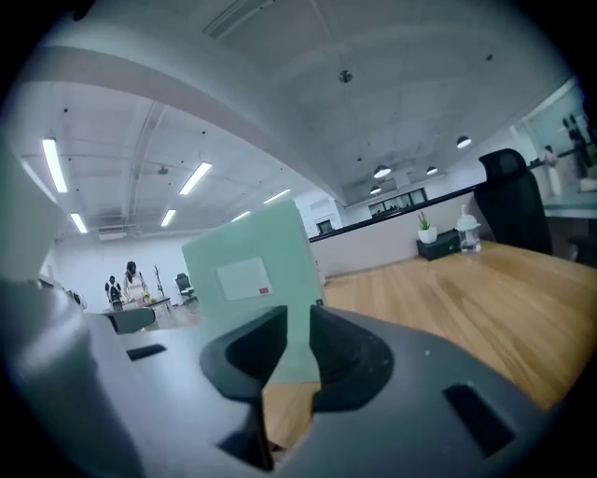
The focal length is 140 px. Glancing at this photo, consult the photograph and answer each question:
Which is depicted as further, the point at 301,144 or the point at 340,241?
the point at 301,144

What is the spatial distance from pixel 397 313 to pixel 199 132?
358.8 cm

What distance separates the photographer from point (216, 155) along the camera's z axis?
2868mm

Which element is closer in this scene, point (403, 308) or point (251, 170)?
point (403, 308)

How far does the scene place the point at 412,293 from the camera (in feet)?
1.14

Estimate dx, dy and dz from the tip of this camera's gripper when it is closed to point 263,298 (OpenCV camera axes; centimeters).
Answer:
(-4.4, 4.1, 8.8)

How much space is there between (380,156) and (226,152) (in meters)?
5.14

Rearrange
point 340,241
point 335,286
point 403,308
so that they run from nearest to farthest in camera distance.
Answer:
1. point 403,308
2. point 335,286
3. point 340,241

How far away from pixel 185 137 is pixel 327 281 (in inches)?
136.86

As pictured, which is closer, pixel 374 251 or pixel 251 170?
pixel 374 251

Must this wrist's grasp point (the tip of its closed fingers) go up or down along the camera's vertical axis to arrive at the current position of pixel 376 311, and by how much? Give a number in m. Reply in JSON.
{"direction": "down", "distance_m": 0.172}

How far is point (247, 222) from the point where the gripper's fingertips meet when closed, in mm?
131

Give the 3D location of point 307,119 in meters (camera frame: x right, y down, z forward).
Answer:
(0.207, -2.571, 2.591)

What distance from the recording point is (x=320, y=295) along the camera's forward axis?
0.18m

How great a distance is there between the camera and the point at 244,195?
5.23 meters

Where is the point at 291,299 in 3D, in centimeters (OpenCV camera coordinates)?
(-0.9, 9.0, 18.6)

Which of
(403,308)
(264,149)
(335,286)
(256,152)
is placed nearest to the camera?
(403,308)

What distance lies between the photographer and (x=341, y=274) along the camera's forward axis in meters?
0.81

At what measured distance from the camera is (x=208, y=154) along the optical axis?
2.72 meters

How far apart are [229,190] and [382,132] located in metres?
5.32

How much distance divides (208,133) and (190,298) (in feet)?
16.61

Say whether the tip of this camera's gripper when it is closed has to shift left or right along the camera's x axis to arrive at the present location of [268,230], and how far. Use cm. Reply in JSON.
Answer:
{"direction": "left", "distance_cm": 3.4}

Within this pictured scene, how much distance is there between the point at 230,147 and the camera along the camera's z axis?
280.6cm

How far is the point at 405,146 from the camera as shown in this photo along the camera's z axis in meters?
3.87

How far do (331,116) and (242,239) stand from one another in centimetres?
373.5

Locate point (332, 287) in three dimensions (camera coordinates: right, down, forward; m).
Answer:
(0.171, 0.259, 0.662)

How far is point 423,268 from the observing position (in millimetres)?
463
